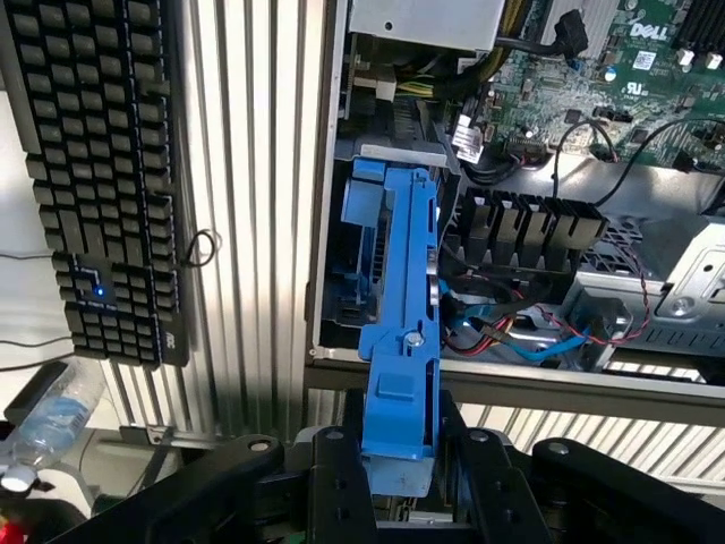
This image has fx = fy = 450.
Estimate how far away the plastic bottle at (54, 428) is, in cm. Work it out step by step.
True size ≈ 7.0 cm
Endpoints: (32, 410), (72, 443)
Apparent size = √((72 - 32)² + (443 - 410)²) = 52 px
Depth = focal length × true size / apparent size = 450 × 7.0 / 52 = 60.6 cm
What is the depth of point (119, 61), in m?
0.326
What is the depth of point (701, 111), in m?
0.346
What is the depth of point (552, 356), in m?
0.312
